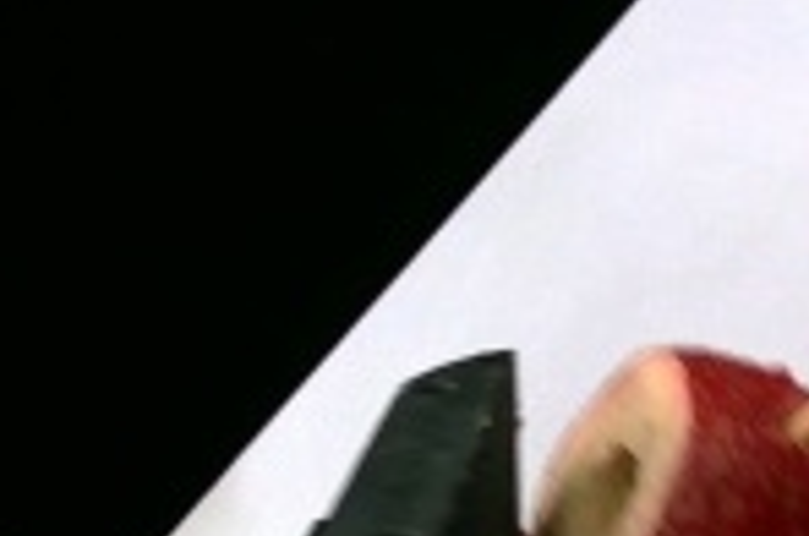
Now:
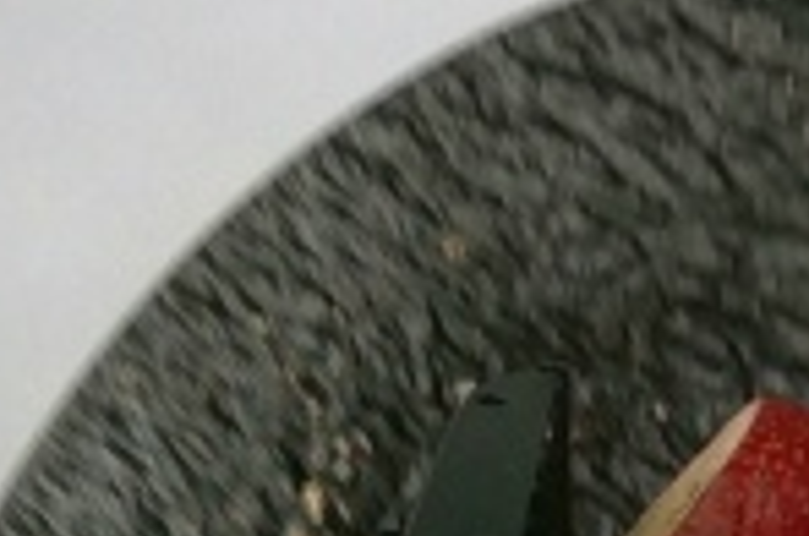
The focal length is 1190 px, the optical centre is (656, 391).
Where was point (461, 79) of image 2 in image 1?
out of view
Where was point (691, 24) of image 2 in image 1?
out of view
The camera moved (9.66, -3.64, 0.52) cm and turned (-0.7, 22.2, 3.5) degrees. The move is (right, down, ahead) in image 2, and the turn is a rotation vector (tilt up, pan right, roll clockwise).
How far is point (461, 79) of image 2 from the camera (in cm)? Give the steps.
In image 1: out of view, so can't triangulate
Estimated depth ≈ 20.3 cm
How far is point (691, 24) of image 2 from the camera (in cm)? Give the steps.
In image 1: out of view, so can't triangulate
Estimated depth ≈ 18.7 cm
